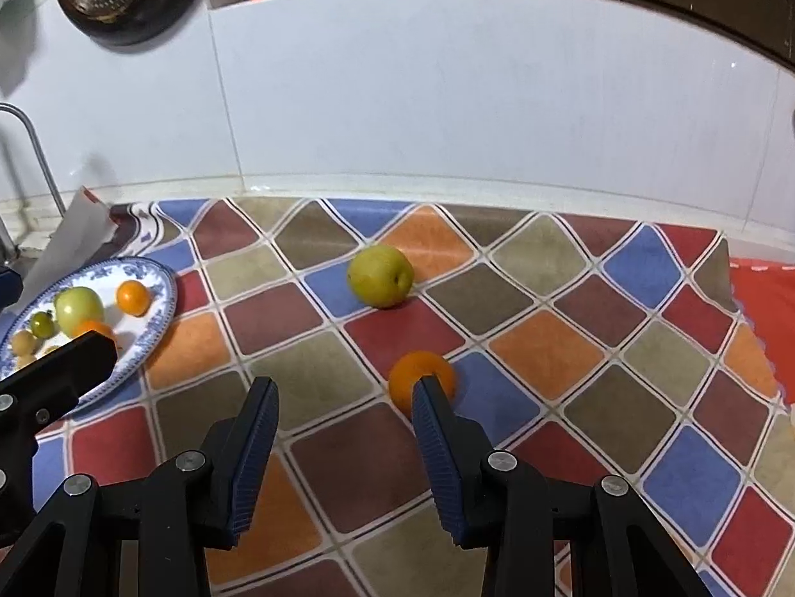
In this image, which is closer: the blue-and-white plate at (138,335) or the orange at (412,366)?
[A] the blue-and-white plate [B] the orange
B
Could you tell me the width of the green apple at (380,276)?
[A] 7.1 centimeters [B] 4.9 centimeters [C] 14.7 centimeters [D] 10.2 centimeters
B
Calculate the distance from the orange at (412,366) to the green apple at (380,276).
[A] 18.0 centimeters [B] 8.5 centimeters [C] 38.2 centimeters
B
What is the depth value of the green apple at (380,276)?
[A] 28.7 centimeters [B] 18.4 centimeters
A
